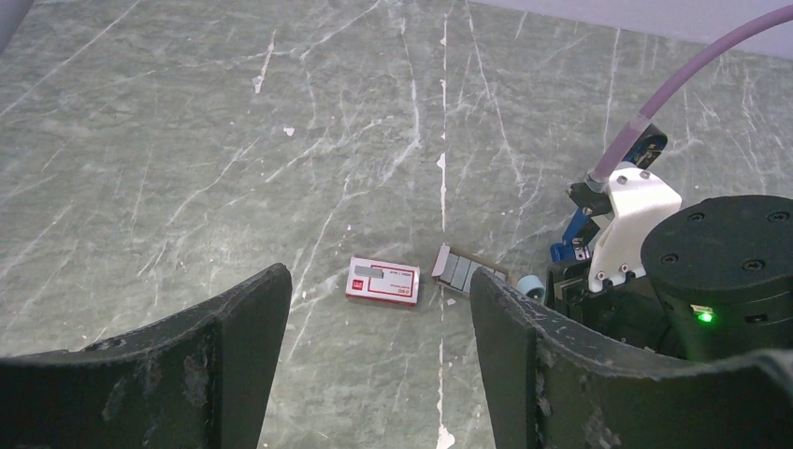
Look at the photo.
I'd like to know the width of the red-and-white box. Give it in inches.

1.5 inches

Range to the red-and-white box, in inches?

15.4 inches

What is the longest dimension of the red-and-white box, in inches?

2.7 inches

